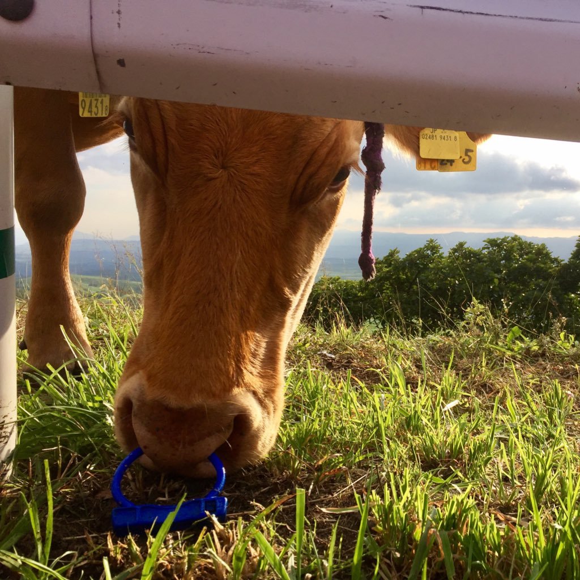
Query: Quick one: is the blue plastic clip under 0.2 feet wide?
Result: No
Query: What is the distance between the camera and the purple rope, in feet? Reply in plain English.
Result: I'd say 4.2 feet.
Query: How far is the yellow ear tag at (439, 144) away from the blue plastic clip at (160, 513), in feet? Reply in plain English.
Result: The distance is about 2.5 feet.
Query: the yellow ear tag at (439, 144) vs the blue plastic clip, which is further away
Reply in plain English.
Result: I'd go with the yellow ear tag.
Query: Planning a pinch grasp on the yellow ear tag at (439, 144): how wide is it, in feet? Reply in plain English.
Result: Roughly 0.2 feet.
